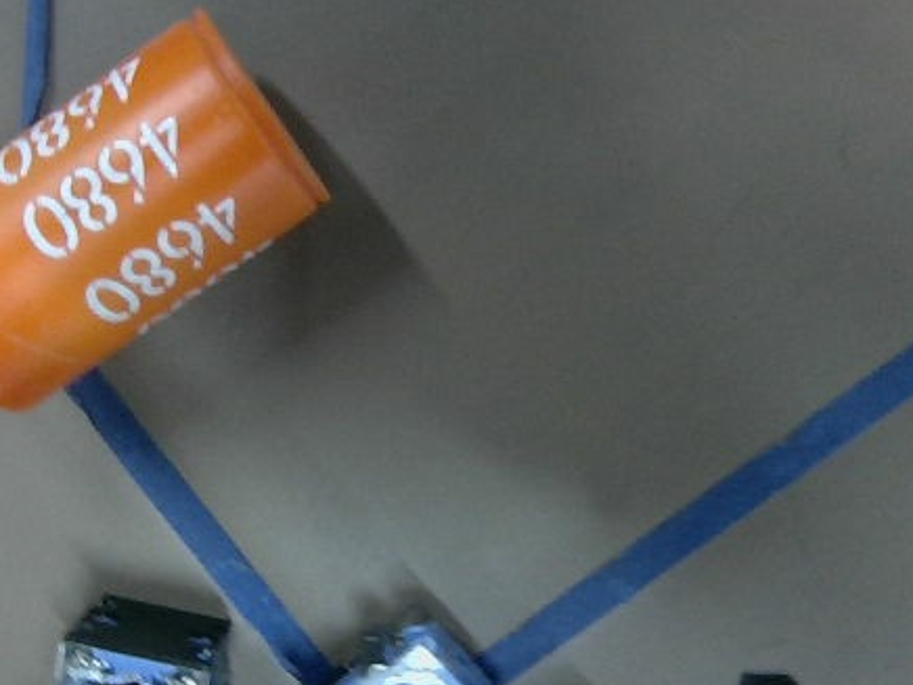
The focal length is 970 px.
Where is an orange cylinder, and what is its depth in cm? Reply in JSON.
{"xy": [112, 212], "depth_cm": 18.2}
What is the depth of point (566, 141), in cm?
22.0
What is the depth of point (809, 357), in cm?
22.1
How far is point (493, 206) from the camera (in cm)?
22.3
